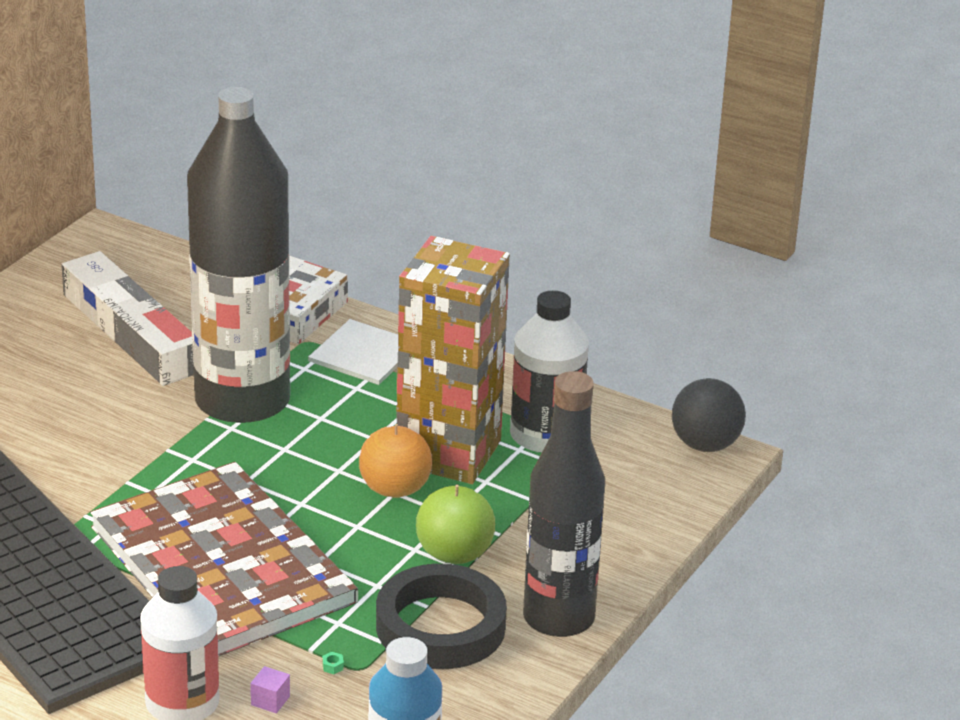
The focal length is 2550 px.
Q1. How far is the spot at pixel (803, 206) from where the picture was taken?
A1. 440 centimetres

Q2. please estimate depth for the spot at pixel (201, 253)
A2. 223 centimetres

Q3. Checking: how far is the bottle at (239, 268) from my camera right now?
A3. 222 centimetres

